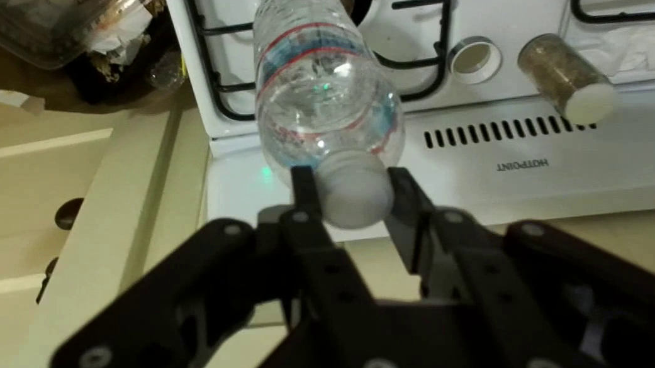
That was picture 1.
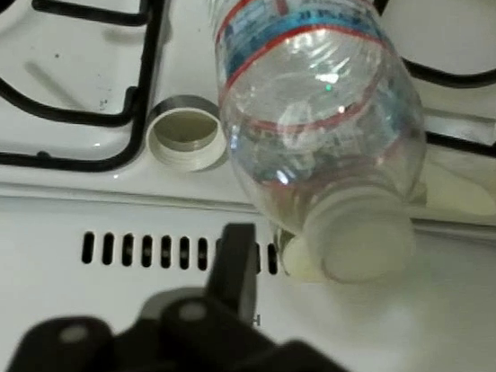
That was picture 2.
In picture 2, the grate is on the left.
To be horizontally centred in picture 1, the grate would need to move left.
